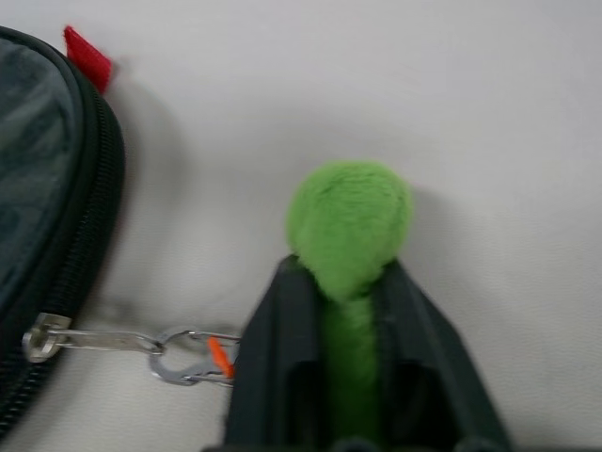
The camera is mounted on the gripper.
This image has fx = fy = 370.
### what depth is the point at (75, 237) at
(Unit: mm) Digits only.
97

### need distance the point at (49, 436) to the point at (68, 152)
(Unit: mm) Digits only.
74

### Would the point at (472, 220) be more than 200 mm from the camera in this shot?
no

